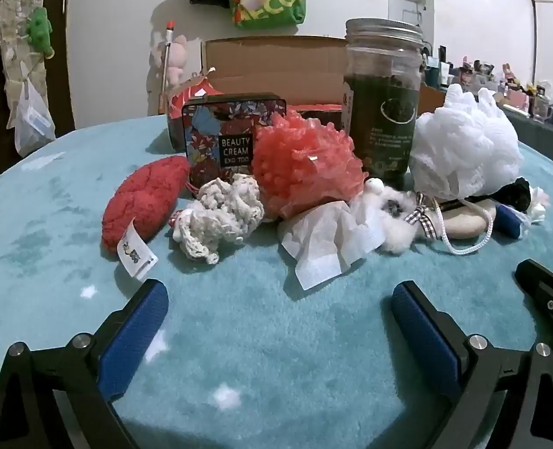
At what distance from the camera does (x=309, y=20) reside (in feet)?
3.316

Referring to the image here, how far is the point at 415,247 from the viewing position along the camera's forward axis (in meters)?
0.140

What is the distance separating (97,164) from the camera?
0.845 ft

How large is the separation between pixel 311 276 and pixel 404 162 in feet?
0.402

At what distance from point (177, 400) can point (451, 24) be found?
1.790 metres

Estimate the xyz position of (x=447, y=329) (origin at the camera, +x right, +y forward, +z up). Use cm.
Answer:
(5.3, 6.9, -3.4)

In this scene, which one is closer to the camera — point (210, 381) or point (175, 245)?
point (210, 381)

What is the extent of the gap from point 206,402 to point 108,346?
0.036 meters

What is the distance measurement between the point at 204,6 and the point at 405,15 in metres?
1.018

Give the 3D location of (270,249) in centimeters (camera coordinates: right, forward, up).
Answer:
(-0.3, 14.2, -1.3)

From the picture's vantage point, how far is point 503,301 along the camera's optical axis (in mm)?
98

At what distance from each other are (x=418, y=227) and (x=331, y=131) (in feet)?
0.236

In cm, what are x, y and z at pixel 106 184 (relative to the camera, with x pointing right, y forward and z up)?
(-15.4, 21.0, 3.4)

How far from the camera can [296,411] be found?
0.235 feet

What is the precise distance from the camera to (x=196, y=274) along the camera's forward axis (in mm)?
125

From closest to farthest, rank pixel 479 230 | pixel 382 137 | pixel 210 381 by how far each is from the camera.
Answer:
pixel 210 381
pixel 479 230
pixel 382 137

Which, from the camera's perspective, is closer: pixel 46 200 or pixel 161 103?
pixel 46 200

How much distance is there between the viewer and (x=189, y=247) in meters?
0.118

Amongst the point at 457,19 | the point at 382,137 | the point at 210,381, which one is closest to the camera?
the point at 210,381

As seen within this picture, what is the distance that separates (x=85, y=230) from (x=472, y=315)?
0.227m

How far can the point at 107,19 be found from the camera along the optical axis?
2.916 feet

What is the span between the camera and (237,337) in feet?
0.316
